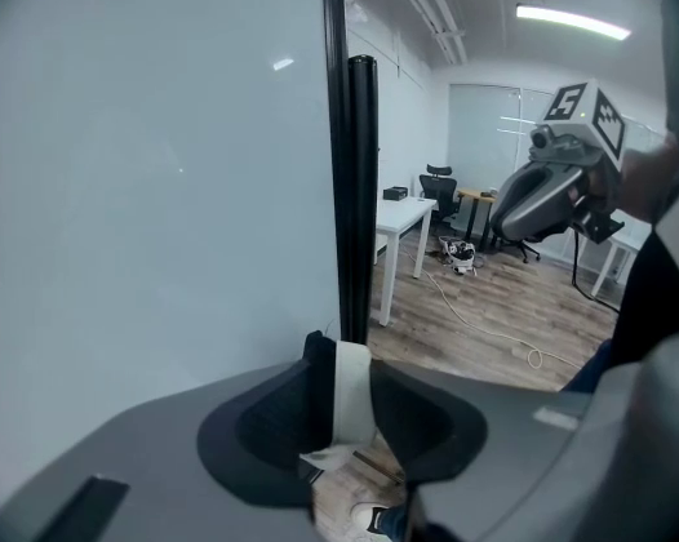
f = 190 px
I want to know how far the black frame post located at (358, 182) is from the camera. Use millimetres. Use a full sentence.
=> The black frame post located at (358, 182) has a depth from the camera of 131 mm.
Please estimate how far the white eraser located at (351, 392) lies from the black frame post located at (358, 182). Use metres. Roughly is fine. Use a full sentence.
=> distance from the white eraser located at (351, 392) to the black frame post located at (358, 182) is roughly 0.14 m
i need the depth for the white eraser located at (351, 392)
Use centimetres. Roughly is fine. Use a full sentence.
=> Relative to the camera, the white eraser located at (351, 392) sits at a depth of 10 cm.
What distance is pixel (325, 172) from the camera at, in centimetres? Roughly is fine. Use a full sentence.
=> From where the picture was taken, pixel (325, 172) is about 11 cm away.
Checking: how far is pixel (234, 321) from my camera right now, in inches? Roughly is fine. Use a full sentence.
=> Relative to the camera, pixel (234, 321) sits at a depth of 4 in.
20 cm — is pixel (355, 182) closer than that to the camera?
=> Yes
